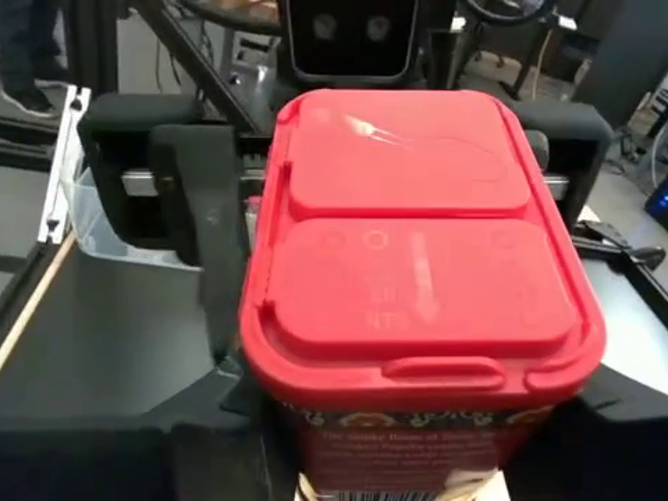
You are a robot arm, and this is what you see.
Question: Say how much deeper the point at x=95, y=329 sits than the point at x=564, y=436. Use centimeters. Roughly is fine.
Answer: 30

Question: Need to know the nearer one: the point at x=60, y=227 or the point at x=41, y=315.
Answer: point at x=41, y=315

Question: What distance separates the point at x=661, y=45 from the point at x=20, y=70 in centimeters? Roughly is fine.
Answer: 451

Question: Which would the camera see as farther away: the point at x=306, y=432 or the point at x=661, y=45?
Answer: point at x=661, y=45

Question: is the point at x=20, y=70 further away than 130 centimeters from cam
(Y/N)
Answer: Y

